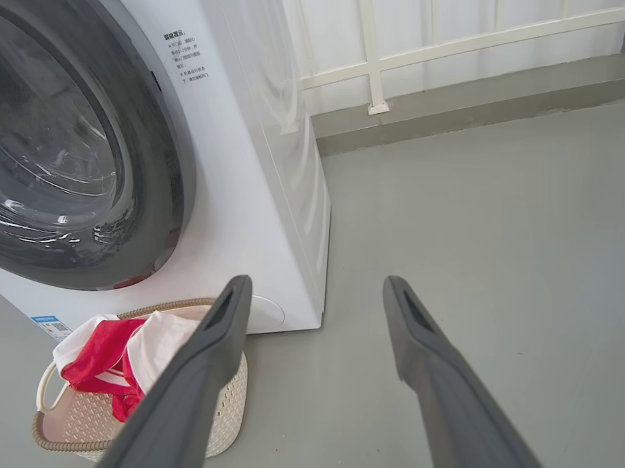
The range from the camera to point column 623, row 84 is 946 millimeters.
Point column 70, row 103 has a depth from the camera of 388 millimeters.
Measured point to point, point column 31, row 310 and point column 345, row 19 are 1159 millimeters apart.
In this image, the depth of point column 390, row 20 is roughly 1065 millimeters.
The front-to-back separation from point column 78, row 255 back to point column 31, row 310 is 156 millimeters.
